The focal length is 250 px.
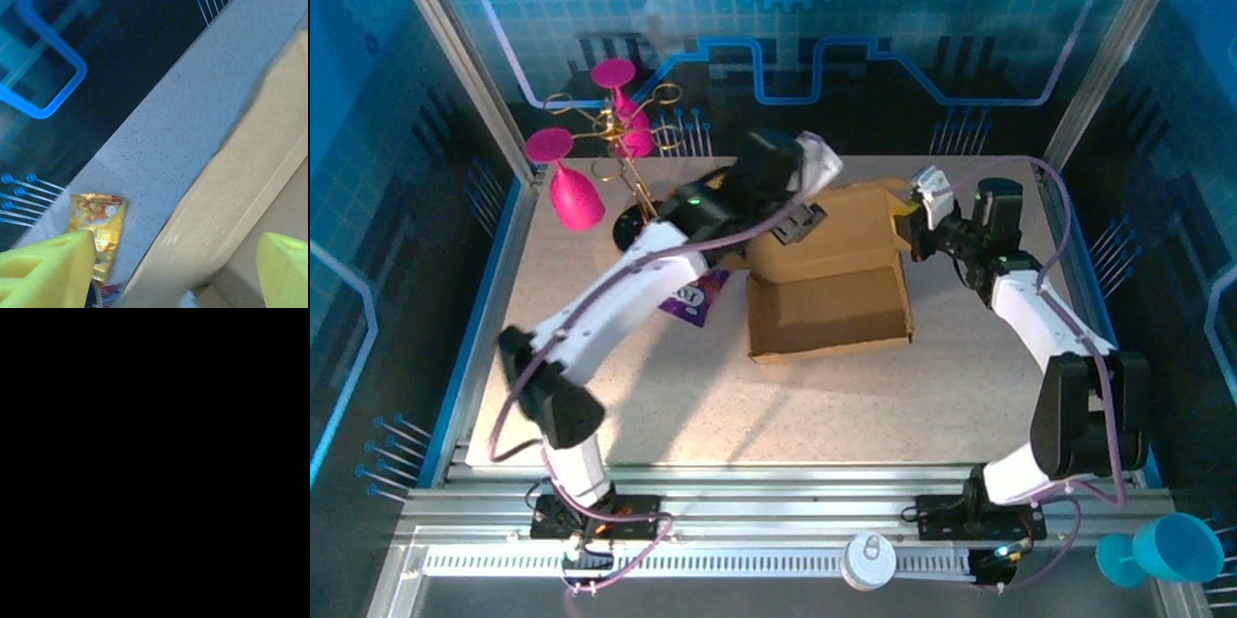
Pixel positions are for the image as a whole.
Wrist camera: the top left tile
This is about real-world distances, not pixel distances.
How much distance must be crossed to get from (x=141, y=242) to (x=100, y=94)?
294 mm

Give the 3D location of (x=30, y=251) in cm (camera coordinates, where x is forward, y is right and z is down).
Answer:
(7.5, -3.6, 2.9)

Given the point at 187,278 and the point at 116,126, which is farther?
the point at 116,126

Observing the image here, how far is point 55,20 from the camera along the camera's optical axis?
388 millimetres

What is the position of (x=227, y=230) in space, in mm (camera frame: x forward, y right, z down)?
(288, 87, 89)

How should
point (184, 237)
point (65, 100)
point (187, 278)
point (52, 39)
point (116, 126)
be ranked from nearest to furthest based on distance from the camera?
point (184, 237) < point (187, 278) < point (52, 39) < point (65, 100) < point (116, 126)

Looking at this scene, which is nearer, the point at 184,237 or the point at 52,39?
the point at 184,237

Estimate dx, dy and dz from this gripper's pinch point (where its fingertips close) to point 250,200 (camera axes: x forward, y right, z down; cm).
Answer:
(19.2, 10.5, 2.0)

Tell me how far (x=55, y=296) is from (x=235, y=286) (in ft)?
1.103

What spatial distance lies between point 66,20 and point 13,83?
129 millimetres

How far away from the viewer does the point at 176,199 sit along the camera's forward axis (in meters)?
0.442

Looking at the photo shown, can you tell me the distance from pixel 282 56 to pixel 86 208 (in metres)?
0.432

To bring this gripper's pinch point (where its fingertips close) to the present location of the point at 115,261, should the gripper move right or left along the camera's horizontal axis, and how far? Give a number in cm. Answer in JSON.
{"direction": "left", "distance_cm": 7.6}

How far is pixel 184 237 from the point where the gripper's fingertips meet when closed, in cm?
13.0

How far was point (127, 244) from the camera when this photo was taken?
0.454m

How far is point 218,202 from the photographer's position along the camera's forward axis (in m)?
0.226

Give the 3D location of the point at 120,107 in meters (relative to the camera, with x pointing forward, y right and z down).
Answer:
(0.547, -0.072, -0.102)

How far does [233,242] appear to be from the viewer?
328mm

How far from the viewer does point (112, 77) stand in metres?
0.496

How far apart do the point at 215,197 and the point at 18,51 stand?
0.361 m

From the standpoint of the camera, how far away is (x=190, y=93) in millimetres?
517

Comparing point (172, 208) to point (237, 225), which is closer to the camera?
point (237, 225)

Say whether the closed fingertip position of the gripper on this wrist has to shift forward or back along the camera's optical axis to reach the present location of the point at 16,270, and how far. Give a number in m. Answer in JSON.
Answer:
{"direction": "back", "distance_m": 0.018}

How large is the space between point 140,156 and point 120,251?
185 millimetres

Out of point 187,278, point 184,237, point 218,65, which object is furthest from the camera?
point 218,65

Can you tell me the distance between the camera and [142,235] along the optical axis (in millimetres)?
446

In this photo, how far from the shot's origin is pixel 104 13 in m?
0.423
